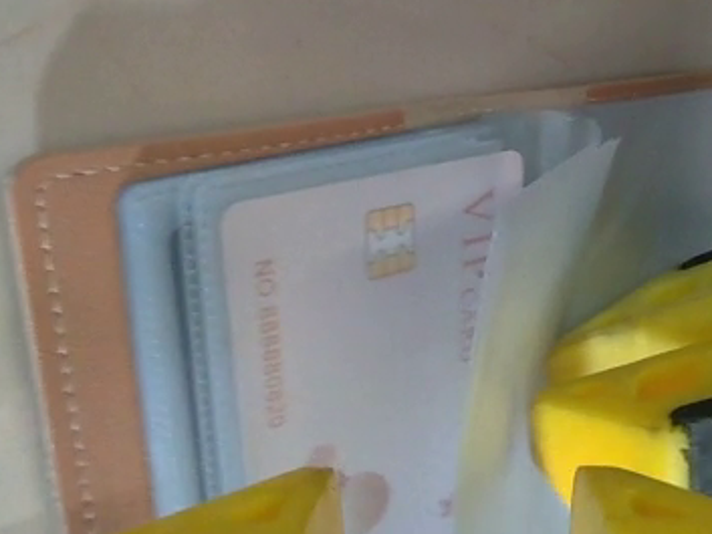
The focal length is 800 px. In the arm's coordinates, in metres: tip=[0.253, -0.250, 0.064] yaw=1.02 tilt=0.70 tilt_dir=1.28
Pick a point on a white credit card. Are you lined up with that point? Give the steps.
White credit card: at (353, 275)
Spot straight below the gripper: (296, 385)
Offset right in the picture: about 0.011 m
Offset up in the picture: about 0.015 m
Picture right, in the arm's axes = (cos(yaw), sin(yaw)) = (cos(1.02), sin(1.02)) = (0.523, 0.852)
Picture up, in the arm's axes = (-sin(yaw), cos(yaw)) = (-0.852, 0.523)
Move = offset right * picture right + offset up * picture up = 0.011 * (0.523, 0.852) + 0.015 * (-0.852, 0.523) = (-0.007, 0.017) m
Goal = tip + move = (0.253, -0.250) + (-0.007, 0.017) = (0.246, -0.233) m
Length of the move = sqrt((-0.007)^2 + 0.017^2) = 0.018 m
Lined up (within 0.02 m)? 0.018 < 0.02, so yes
